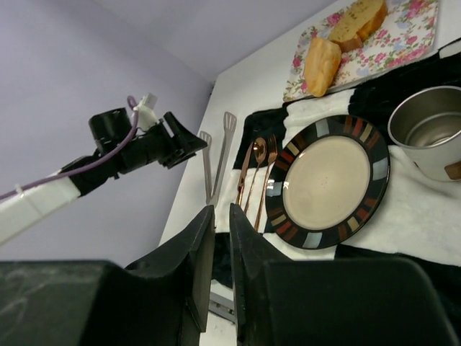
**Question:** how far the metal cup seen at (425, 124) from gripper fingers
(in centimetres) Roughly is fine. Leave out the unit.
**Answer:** 31

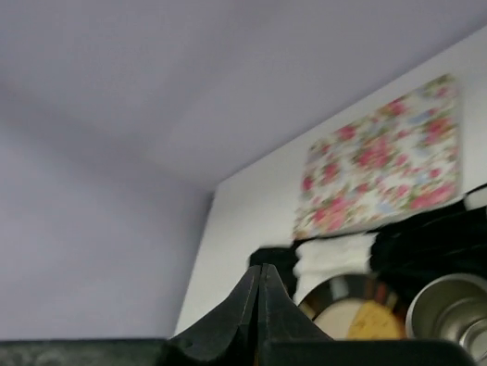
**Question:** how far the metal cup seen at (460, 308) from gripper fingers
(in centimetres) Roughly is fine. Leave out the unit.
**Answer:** 26

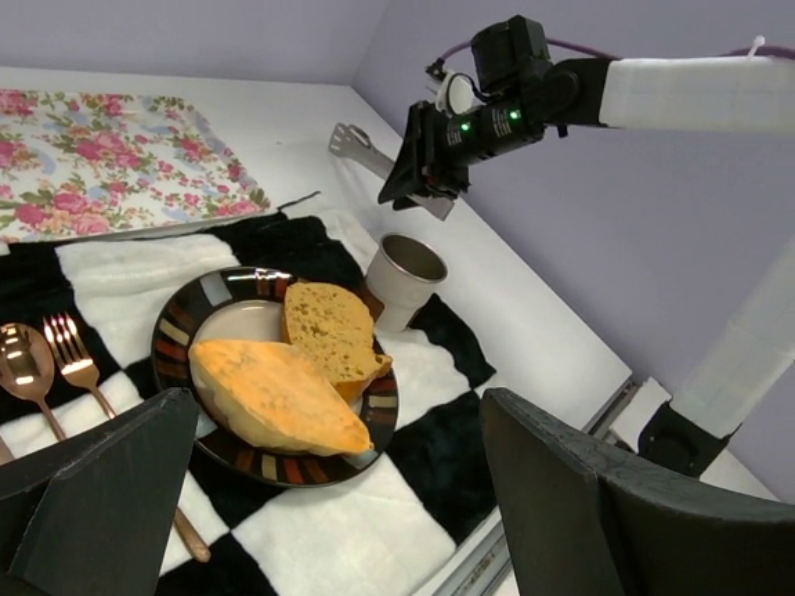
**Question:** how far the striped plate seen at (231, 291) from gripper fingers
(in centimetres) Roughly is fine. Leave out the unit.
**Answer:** 37

